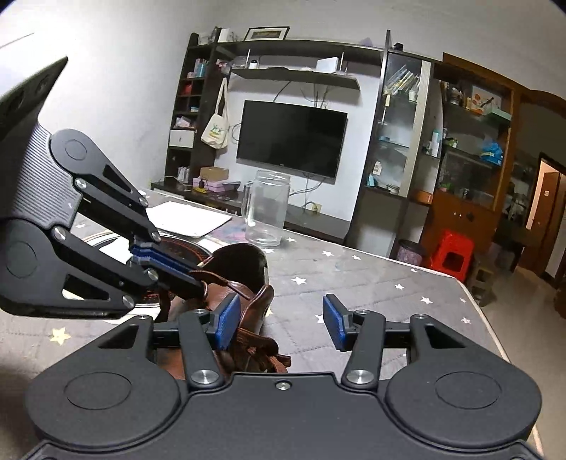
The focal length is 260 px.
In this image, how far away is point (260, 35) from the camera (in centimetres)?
189.8

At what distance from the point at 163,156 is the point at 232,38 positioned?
138.3 centimetres

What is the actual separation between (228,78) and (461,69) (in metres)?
2.227

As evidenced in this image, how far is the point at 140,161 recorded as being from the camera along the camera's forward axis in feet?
7.014

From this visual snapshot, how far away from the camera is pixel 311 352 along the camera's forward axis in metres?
0.263

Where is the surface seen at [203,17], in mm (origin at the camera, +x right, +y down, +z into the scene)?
(-849, -2300, 2003)

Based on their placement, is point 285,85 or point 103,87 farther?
point 285,85

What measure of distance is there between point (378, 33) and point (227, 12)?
1.546 metres

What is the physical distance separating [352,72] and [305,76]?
404 mm

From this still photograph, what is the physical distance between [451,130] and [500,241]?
1.981 metres

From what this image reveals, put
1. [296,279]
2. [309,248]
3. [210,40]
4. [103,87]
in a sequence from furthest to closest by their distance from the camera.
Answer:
[210,40], [103,87], [309,248], [296,279]

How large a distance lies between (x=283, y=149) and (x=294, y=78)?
2.231ft

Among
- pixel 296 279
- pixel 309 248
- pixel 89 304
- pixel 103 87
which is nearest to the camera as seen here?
pixel 89 304

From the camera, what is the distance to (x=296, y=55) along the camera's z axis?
1979 millimetres

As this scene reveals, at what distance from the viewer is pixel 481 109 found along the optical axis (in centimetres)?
172.0

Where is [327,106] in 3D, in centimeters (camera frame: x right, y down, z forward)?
(38.5, -112.4, 211.5)

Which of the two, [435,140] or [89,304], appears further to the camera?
[435,140]

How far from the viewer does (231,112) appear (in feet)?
7.911

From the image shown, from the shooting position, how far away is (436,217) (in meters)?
1.954

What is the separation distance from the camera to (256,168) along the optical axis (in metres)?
2.496

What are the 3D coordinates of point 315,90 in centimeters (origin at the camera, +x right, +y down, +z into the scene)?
(28.1, -128.6, 211.0)

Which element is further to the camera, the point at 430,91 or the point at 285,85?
the point at 285,85

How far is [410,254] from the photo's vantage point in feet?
6.140
